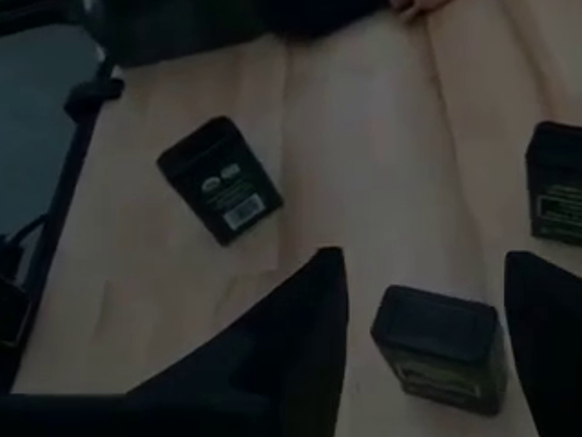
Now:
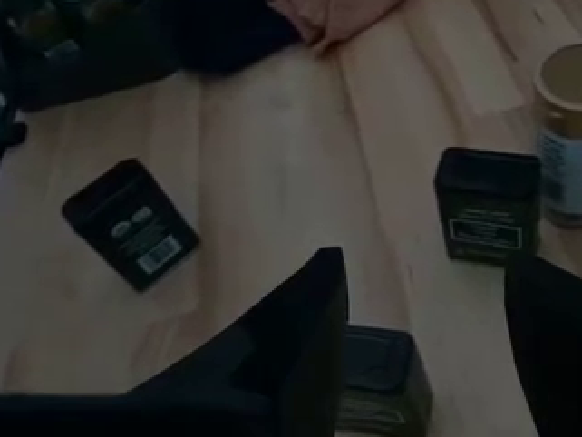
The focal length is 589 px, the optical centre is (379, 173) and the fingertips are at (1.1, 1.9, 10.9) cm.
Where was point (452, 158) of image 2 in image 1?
[544, 134]
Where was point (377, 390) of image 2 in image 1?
[460, 361]
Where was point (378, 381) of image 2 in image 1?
[463, 351]
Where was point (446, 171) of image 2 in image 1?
[538, 146]
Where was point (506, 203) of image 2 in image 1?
out of view
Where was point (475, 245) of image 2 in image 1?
[563, 225]
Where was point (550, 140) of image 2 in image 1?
out of view
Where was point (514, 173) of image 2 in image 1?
out of view
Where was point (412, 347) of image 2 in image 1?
[496, 320]
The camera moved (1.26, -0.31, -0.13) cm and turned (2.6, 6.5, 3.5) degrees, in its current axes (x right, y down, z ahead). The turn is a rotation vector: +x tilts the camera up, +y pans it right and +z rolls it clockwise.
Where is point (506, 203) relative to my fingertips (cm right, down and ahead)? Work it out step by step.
Same point in image 1: out of view, so can't triangulate
Depth ~ 33.0 cm
Right of the camera = (x - centre x) * depth / focal length = (506 - 379) * 33.0 / 589 = 7.1 cm
Down from the camera = (y - centre y) * depth / focal length = (203 - 173) * 33.0 / 589 = 1.7 cm
Offset = (right, down, depth) - fingertips = (7.1, 1.7, 33.0) - (1.1, 1.9, 10.9) = (6.0, -0.2, 22.1) cm
Between the fingers? no
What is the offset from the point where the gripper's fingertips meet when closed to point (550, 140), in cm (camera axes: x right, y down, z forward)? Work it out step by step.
Same point in image 1: out of view, so can't triangulate
Depth ~ 34.2 cm
Right of the camera = (x - centre x) * depth / focal length = (550 - 379) * 34.2 / 589 = 9.9 cm
Down from the camera = (y - centre y) * depth / focal length = (140 - 173) * 34.2 / 589 = -1.9 cm
Offset = (right, down, depth) - fingertips = (9.9, -1.9, 34.2) - (1.1, 1.9, 10.9) = (8.8, -3.8, 23.3) cm
Between the fingers? no
